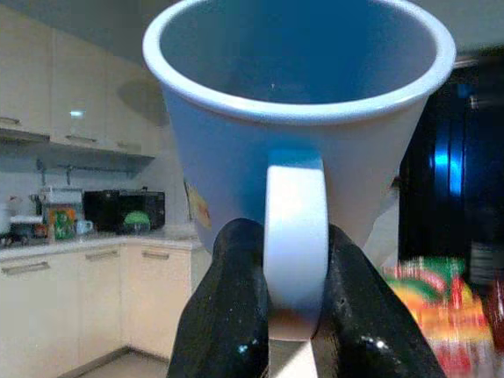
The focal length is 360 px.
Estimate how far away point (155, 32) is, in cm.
9.3
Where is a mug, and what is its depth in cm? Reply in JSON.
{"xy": [252, 59], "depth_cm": 13.2}
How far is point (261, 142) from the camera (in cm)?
7.9
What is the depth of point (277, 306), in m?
0.072
